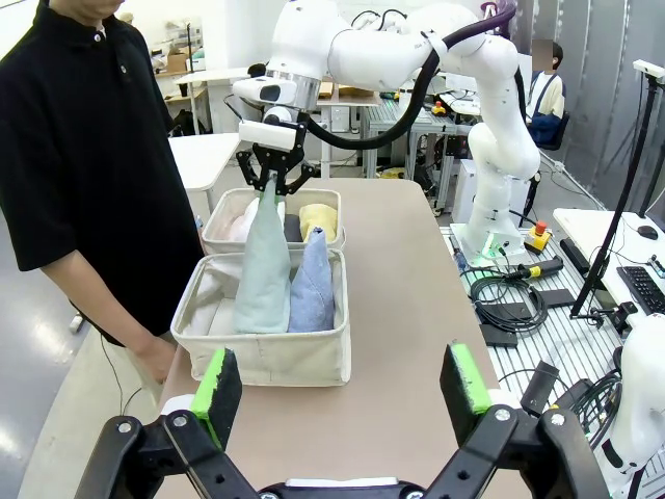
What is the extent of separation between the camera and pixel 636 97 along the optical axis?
241.6 cm

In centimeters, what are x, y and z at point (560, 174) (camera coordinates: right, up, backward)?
(267.6, 93.5, -376.8)

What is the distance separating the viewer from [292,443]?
0.525 metres

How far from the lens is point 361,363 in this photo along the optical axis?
2.135 feet

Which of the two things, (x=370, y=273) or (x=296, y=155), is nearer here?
(x=296, y=155)

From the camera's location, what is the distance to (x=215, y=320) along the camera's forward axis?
71.6 centimetres

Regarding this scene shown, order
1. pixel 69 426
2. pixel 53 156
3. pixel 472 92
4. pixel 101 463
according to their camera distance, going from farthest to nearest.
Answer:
pixel 472 92
pixel 69 426
pixel 53 156
pixel 101 463

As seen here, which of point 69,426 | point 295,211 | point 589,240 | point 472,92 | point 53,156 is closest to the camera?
point 53,156

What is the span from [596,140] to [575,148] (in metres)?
0.381

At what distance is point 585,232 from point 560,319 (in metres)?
0.432

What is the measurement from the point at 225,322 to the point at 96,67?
0.529 m

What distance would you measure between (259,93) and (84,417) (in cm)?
164.8

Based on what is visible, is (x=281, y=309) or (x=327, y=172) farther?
(x=327, y=172)

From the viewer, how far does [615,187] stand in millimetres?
2979

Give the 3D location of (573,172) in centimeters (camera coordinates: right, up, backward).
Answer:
(275.9, 93.8, -361.6)

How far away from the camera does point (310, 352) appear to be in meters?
0.560

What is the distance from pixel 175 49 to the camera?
12.089ft

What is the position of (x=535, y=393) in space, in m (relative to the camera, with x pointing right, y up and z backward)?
(0.458, -0.312, -0.719)

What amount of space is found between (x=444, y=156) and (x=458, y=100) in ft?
1.430

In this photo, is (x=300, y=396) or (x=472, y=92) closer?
(x=300, y=396)

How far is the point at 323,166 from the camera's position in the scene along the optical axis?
8.309ft

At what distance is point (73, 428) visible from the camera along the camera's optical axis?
4.204 ft

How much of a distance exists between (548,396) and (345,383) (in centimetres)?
48.0
